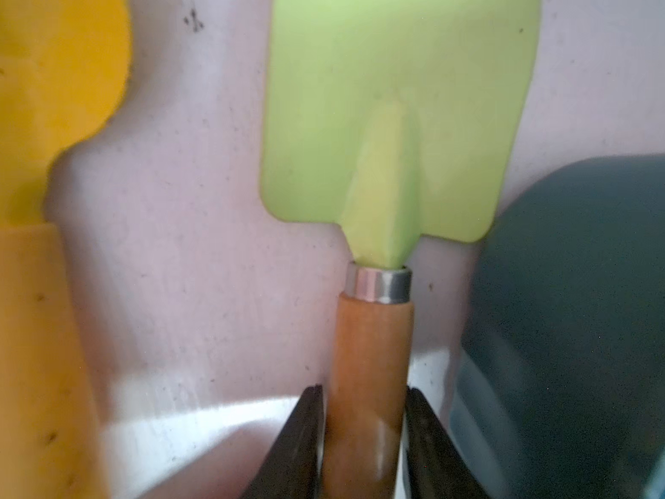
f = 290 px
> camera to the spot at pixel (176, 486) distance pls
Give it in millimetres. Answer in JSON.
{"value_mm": 108}
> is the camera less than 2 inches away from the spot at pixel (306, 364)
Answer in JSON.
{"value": false}
